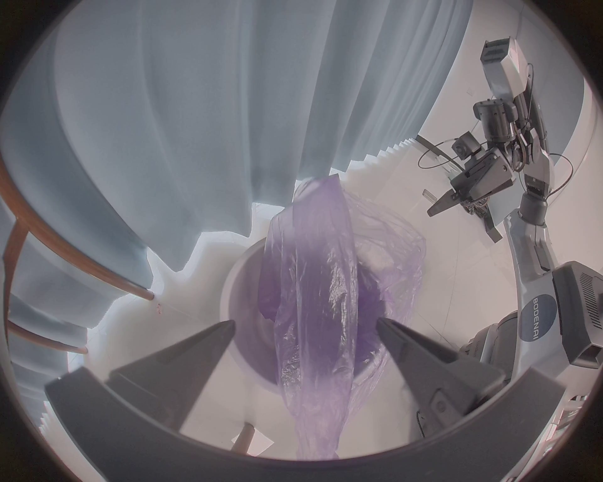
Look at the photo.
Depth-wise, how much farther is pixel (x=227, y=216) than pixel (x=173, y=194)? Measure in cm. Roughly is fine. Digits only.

11

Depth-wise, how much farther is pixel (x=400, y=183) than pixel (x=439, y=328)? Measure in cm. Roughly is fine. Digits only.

46

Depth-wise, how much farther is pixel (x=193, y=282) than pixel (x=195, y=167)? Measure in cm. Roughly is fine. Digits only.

13

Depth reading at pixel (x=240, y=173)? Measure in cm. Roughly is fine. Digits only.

30

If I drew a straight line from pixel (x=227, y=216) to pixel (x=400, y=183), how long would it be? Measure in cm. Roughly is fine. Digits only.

99

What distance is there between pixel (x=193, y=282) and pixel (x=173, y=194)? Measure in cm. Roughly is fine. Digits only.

24

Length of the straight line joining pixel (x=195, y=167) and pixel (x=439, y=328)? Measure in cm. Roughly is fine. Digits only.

85

